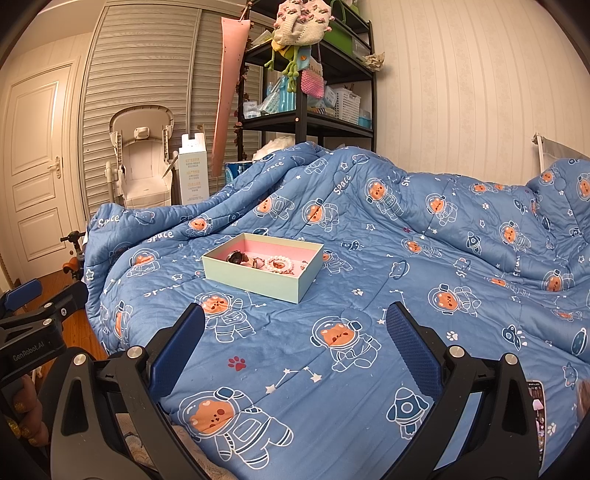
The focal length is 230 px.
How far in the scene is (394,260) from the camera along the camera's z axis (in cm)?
48.1

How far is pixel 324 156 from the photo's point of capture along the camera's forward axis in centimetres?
66.4

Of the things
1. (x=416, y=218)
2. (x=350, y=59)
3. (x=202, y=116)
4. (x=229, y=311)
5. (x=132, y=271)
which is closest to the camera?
(x=229, y=311)

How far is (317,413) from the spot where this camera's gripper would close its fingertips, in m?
0.145

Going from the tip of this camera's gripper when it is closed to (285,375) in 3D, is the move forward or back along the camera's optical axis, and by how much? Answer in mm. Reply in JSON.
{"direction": "forward", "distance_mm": 93}

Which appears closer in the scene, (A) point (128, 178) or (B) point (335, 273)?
(B) point (335, 273)

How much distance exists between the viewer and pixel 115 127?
0.994 m

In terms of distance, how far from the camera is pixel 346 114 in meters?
1.168

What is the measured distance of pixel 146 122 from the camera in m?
1.136

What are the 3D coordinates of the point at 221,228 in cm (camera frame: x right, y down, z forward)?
(-21.0, -2.7, 62.8)

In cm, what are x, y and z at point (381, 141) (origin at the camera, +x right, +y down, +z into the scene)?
(60.4, -67.4, 139.6)

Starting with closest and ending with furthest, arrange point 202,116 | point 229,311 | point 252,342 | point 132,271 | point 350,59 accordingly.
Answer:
point 252,342, point 229,311, point 132,271, point 350,59, point 202,116

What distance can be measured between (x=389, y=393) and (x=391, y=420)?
0.113 feet

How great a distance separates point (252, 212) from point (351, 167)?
1.033ft

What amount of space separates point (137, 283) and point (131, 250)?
5.24 inches

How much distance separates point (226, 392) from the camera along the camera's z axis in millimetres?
190

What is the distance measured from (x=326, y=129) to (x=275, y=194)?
0.731 m

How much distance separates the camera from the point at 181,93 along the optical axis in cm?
132.1

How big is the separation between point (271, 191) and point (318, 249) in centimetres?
30.4

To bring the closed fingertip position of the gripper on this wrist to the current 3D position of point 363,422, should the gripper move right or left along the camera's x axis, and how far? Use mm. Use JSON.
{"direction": "right", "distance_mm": 66}

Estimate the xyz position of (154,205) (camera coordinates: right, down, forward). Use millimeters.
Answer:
(-891, -210, 1238)

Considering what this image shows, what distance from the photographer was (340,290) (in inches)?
15.45

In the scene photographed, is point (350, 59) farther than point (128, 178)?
No

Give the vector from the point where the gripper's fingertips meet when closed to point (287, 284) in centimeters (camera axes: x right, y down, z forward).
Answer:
(-1.2, 3.6, 21.8)

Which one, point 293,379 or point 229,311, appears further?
point 229,311

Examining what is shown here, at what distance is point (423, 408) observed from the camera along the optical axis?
0.160 m

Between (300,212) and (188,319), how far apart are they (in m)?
0.556
